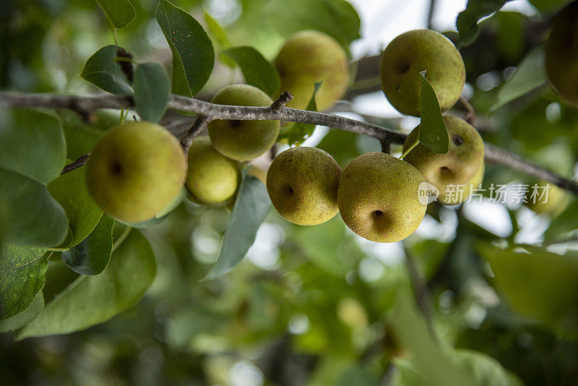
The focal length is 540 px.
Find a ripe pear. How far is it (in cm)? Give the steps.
Position in the image: (136, 171)
Endpoints: (101, 207), (170, 134)
Span in the image = sqrt((170 - 101)**2 + (207 - 134)**2) = 100 px
Physical span ~ 4.0 cm
Distance = focal length * physical span / span in the image = 540 * 4.0 / 100 = 21.6 cm
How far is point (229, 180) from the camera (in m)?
0.306
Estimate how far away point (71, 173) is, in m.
0.263
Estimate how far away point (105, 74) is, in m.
0.248
